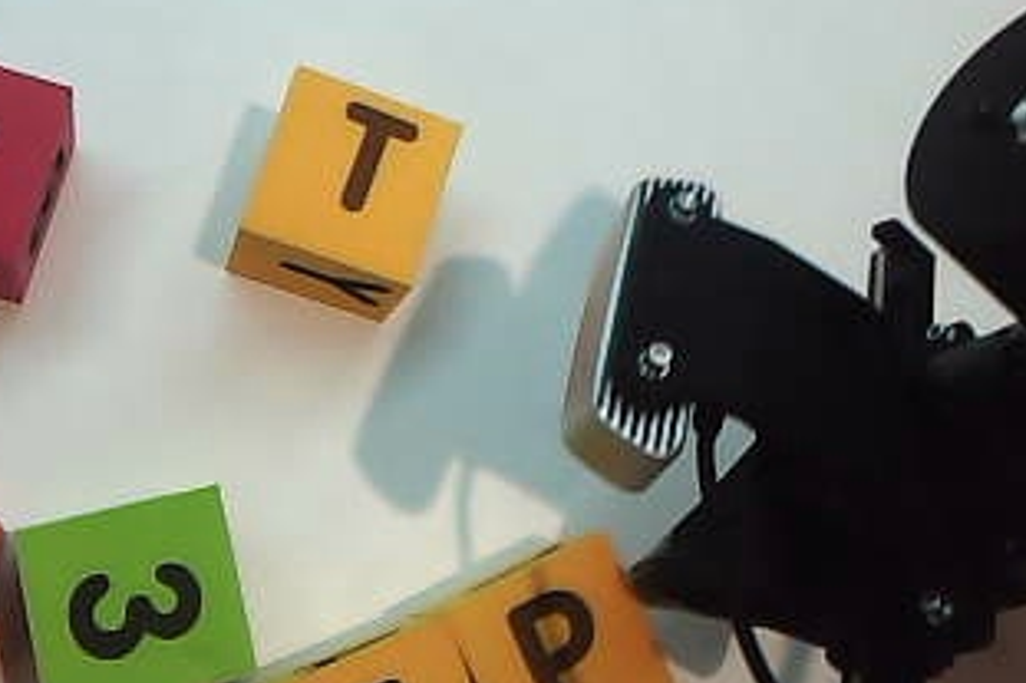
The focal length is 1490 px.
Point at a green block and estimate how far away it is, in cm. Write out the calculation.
Pixel: (130, 585)
Edges: (29, 629), (238, 582)
Apparent size = sqrt((238 - 29)^2 + (629 - 582)^2) = 214 px
True size: about 5.0 cm
Depth = focal length * true size / apparent size = 1490 * 5.0 / 214 = 34.8 cm
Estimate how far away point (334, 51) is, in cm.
47.4
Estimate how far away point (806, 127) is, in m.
0.518
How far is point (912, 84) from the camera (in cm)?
53.5
